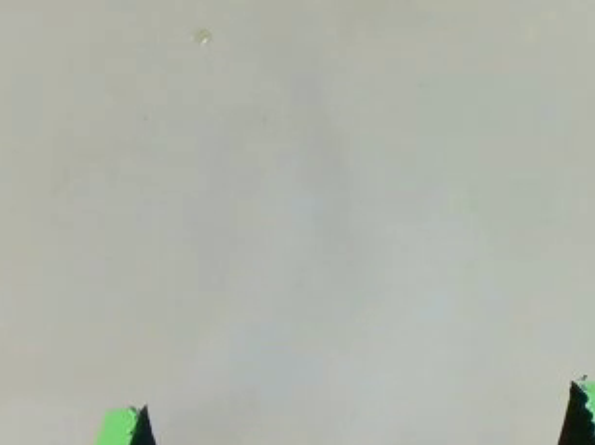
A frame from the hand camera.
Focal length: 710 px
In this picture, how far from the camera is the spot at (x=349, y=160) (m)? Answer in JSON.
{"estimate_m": 0.355}
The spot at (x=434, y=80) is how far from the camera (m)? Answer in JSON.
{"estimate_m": 0.374}
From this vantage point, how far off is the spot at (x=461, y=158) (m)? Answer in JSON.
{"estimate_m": 0.359}
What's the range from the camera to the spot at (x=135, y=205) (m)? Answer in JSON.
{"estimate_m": 0.341}
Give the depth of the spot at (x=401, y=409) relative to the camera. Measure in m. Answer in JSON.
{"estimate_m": 0.315}
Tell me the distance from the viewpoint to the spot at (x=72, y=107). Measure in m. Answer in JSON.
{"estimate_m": 0.357}
